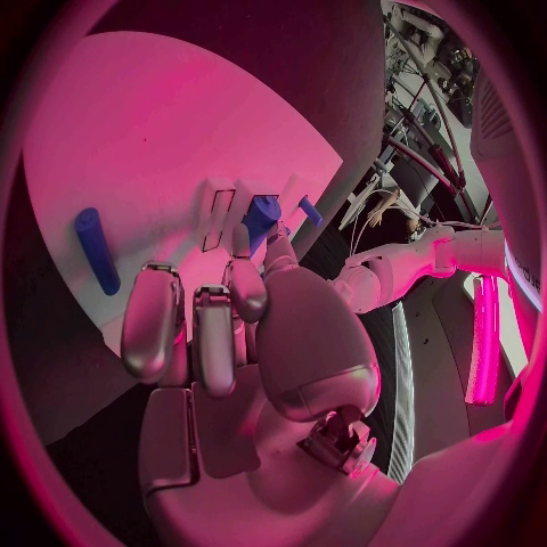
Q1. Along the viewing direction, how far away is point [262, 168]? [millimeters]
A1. 130 mm

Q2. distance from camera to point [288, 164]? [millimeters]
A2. 153 mm

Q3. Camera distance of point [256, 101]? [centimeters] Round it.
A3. 8 cm

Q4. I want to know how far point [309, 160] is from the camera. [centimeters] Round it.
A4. 18 cm

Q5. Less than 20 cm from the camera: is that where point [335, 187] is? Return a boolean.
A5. false

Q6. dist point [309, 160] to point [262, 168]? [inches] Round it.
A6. 3 in

